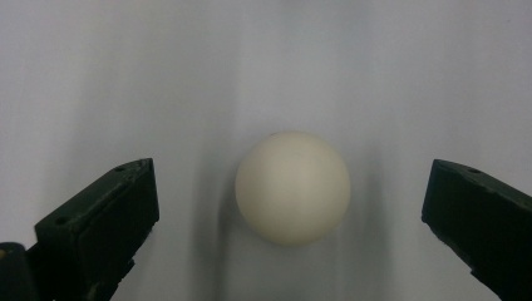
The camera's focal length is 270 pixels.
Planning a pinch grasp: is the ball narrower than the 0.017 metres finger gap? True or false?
False
